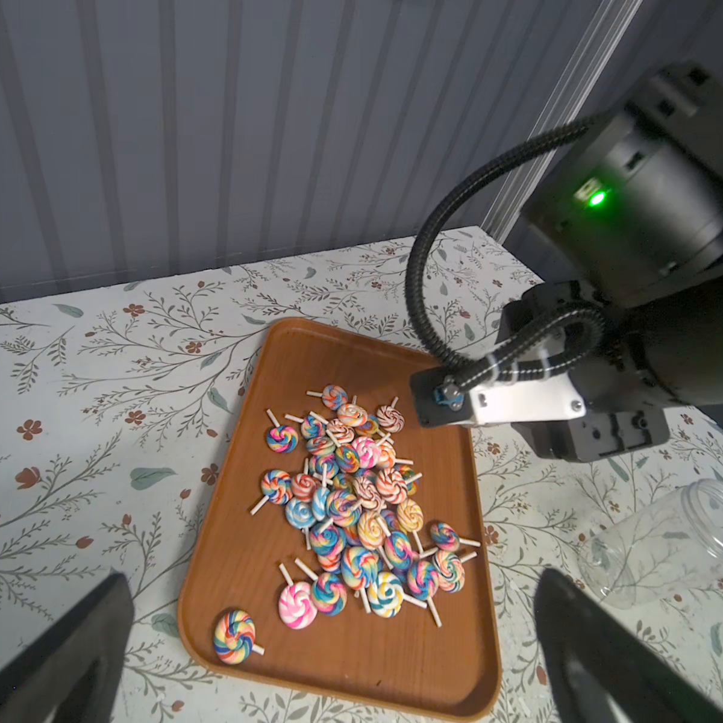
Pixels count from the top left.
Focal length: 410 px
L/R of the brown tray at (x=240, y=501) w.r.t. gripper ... Left
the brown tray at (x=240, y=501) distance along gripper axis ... 17.2cm
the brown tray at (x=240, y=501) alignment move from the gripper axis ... Left by 7.0cm and down by 14.5cm
